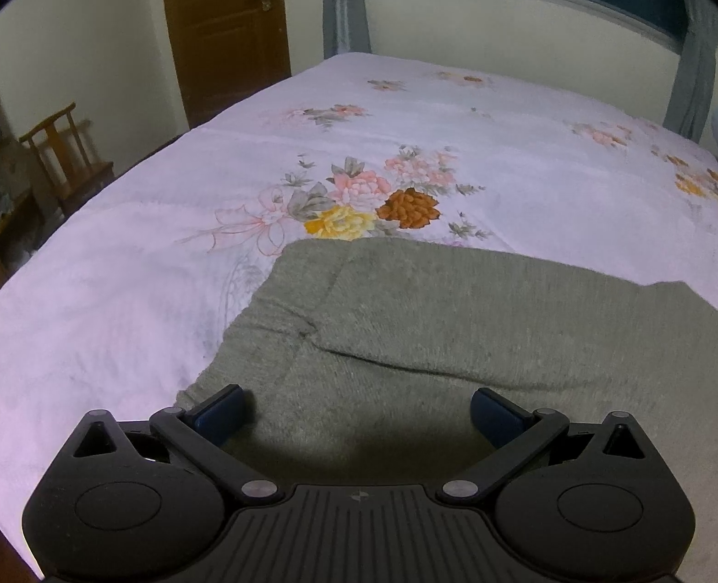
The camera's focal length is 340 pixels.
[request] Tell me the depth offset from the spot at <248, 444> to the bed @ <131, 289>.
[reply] 114 mm.
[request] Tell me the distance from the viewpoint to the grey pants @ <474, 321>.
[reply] 185 mm.
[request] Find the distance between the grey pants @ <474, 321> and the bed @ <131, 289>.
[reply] 269 mm.
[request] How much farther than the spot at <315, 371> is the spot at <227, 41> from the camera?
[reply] 1296 mm.
